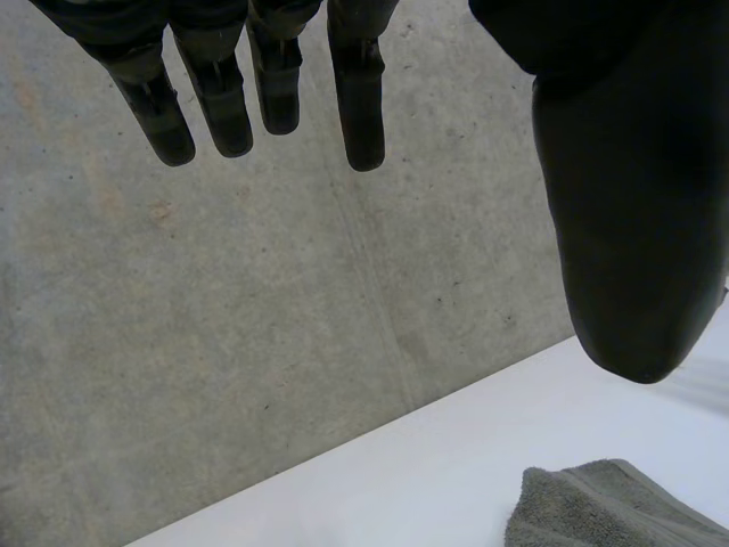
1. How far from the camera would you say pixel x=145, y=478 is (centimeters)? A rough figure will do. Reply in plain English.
Relative to the camera, pixel x=145, y=478 sits at a depth of 61 cm.
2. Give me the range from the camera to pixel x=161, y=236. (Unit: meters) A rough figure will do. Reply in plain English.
Pixel x=161, y=236 lies at roughly 0.60 m from the camera.
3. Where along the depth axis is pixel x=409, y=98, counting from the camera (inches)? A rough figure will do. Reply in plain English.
The range from the camera to pixel x=409, y=98 is 27 in.
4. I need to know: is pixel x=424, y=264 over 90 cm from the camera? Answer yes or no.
No.
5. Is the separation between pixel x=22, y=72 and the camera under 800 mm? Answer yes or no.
Yes.
